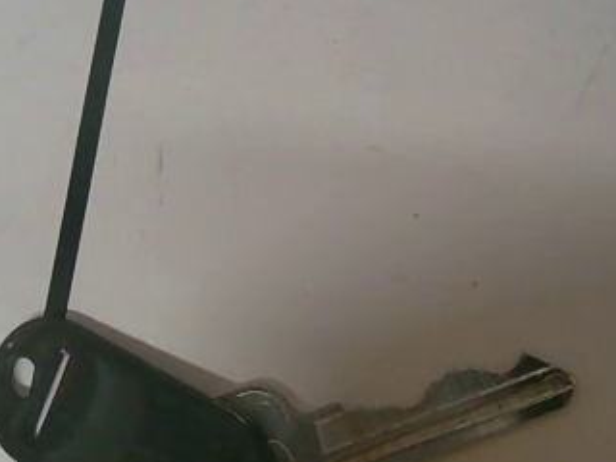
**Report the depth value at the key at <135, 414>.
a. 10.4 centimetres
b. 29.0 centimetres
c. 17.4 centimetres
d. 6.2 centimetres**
a

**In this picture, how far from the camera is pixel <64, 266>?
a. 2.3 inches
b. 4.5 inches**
b

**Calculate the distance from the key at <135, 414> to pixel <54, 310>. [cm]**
2.2 centimetres

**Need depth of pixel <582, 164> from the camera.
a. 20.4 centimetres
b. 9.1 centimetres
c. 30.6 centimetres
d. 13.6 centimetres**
b

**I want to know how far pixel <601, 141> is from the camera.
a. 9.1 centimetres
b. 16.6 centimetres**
a

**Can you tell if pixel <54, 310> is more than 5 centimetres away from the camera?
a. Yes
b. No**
a

